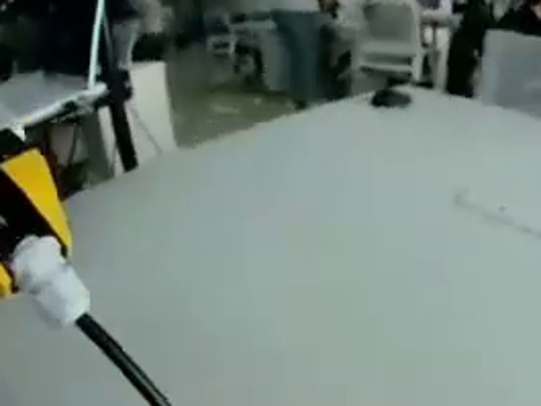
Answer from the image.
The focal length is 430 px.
distance from camera to the point at x=307, y=25? Answer in feet. Roughly is fine. Leave out the unit.
Answer:
12
Tell me how much more distant the point at x=162, y=41 is than the point at x=5, y=180. Answer in feet. Roughly is fine. Leave out the unit.
Answer:
16
Depth difference? the point at x=194, y=33 vs. the point at x=319, y=237. Answer in feet. Roughly is fine. Leave out the unit.
Answer:
15
How far from the camera would you say the point at x=225, y=72 is? Answer in feet. Roughly is fine. Leave out the unit.
Answer:
17
